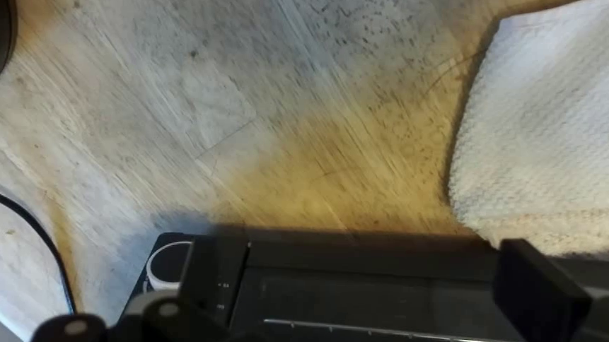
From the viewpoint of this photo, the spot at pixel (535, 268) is 142 mm away.
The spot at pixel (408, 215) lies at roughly 387 mm from the camera.
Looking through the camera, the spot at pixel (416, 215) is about 386 mm away.
